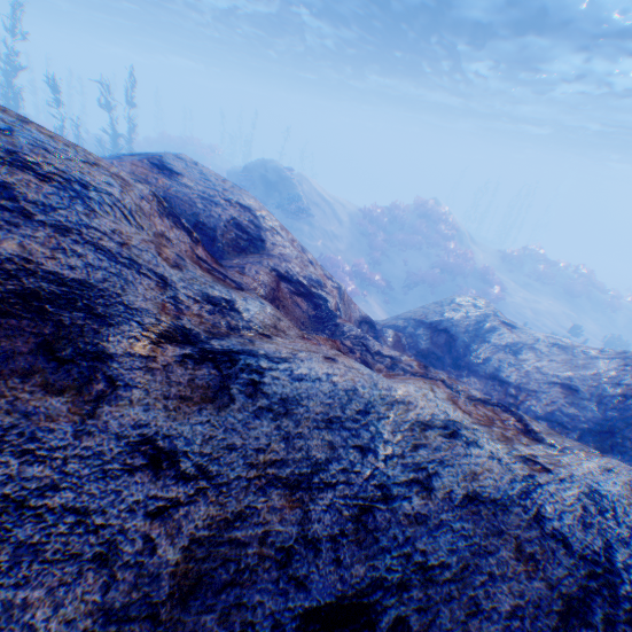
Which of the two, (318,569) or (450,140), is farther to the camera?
(450,140)

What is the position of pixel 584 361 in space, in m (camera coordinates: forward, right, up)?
(6.70, 5.03, -0.85)

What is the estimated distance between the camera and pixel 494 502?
7.05 ft

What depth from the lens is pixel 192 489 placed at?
185 centimetres

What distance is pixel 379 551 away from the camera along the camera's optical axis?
1.95 meters

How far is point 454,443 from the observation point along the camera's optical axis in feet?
7.98

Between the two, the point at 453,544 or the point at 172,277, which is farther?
the point at 172,277

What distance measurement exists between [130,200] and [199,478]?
213 cm

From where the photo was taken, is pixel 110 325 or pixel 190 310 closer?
pixel 110 325

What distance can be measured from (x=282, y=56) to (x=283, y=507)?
39.1 m

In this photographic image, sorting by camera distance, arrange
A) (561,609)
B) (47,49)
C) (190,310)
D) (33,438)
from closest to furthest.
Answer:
(33,438) → (561,609) → (190,310) → (47,49)

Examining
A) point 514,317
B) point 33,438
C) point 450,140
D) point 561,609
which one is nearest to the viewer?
point 33,438

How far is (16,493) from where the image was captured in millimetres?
1524

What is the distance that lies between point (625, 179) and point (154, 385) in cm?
7969

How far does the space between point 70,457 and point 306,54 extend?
3563cm

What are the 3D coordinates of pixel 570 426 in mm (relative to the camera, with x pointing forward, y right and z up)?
(5073, 3600, -1550)

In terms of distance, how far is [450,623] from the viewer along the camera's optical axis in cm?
180

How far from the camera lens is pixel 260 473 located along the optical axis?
2.04 m

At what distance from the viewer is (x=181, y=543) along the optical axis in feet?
5.65

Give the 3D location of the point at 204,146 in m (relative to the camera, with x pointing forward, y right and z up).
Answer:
(31.86, -9.54, 14.66)

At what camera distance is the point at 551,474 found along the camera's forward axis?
247 cm

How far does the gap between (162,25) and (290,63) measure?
11.4 metres

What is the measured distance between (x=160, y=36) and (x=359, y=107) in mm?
26169
